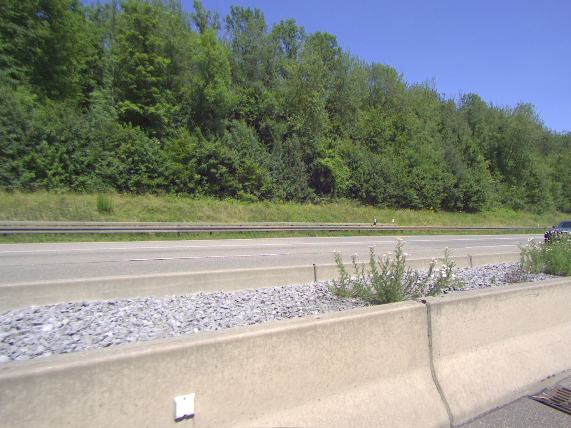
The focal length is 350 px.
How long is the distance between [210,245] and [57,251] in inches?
219

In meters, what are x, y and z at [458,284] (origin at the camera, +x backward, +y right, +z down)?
(-4.31, 2.12, 0.83)

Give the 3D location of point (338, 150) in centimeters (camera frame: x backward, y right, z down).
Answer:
(-3874, 584, -673)

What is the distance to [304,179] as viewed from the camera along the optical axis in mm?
35145

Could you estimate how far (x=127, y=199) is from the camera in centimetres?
2325

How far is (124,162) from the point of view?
24969mm

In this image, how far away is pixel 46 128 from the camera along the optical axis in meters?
23.2

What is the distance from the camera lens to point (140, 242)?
15740 mm

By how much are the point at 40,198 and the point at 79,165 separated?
13.9 feet

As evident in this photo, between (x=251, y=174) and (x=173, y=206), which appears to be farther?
(x=251, y=174)

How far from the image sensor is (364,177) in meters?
38.3

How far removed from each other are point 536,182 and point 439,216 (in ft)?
136

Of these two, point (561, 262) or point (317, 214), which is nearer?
point (561, 262)

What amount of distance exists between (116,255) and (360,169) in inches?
1205

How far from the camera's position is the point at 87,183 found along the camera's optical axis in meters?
23.8

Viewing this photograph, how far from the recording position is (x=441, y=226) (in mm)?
34520

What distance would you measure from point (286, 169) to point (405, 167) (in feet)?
61.2

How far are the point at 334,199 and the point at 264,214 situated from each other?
9.18 metres

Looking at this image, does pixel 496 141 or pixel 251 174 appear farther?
pixel 496 141

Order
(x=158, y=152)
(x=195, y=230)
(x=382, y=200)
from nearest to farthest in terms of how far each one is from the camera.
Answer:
(x=195, y=230), (x=158, y=152), (x=382, y=200)

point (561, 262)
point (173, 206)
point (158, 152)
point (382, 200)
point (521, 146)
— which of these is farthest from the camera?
point (521, 146)

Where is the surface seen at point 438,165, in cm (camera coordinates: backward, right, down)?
(-4409, 1915, -584)

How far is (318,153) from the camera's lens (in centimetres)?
3613
